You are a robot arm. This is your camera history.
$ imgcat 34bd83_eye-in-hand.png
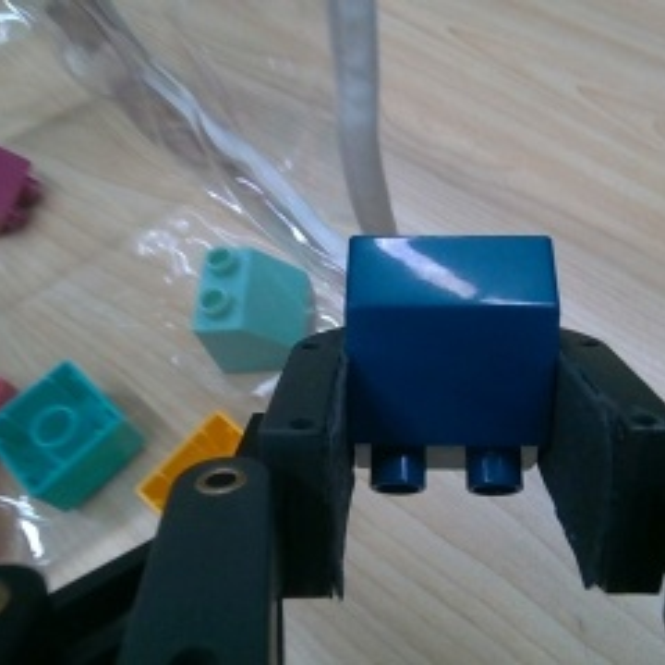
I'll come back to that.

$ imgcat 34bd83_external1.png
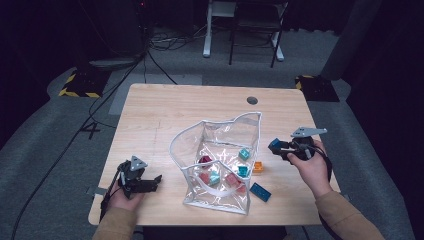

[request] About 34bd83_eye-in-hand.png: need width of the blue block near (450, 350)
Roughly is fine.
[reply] 0.03 m
